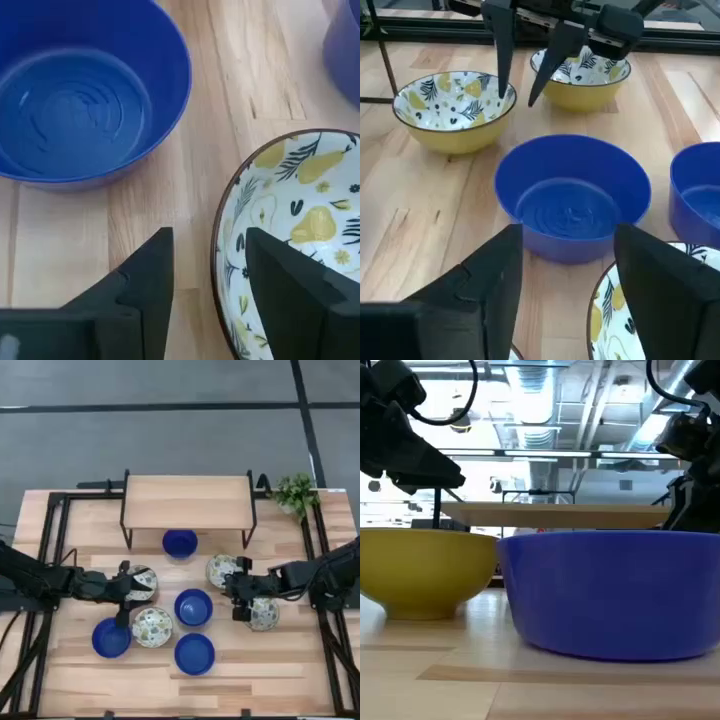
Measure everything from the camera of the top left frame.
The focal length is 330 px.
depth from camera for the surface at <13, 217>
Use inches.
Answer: 6.0 inches.
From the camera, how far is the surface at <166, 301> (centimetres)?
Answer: 8.5 centimetres.
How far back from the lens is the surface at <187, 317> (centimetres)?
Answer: 14.8 centimetres.
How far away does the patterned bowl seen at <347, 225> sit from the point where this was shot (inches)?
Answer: 7.0 inches.
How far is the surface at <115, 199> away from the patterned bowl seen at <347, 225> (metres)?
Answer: 0.126 metres.
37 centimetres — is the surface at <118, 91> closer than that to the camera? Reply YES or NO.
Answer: YES.
